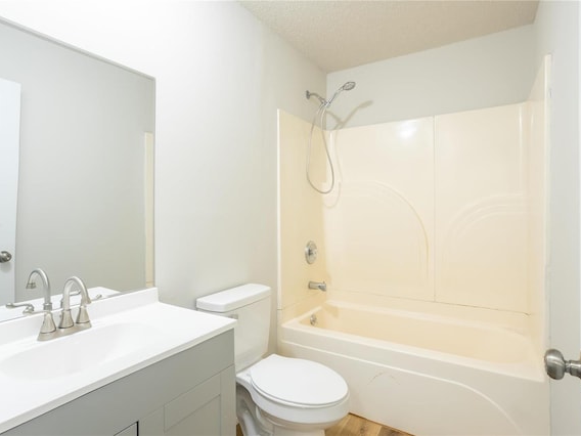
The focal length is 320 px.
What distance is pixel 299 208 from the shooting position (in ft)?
8.12

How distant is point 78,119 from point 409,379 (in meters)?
2.04

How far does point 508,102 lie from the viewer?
2.20m

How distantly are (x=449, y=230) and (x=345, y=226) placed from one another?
0.81 m

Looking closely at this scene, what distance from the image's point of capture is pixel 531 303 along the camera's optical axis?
1.93 meters

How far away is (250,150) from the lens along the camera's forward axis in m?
2.01

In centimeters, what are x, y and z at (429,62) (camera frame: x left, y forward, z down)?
(-109, 247, -121)

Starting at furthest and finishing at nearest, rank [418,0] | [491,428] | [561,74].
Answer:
[418,0], [491,428], [561,74]

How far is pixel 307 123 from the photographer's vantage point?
2.57 metres

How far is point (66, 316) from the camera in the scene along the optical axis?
1084 mm

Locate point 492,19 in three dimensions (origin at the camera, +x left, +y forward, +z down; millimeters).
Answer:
(-1324, 2064, -1296)

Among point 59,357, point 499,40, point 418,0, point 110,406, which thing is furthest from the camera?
point 499,40

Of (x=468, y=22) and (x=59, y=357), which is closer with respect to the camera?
(x=59, y=357)

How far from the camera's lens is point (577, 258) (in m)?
1.03

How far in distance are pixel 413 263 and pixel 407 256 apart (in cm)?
7

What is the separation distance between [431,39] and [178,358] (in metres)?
2.58

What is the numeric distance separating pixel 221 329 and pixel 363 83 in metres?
2.39

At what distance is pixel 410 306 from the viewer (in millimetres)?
2465

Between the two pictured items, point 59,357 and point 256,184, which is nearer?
point 59,357

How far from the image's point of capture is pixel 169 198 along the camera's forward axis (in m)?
1.50

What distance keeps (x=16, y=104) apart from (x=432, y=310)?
2.61m

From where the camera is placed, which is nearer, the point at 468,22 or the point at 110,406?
the point at 110,406

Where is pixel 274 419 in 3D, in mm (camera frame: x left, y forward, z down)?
(72, 1469, 929)
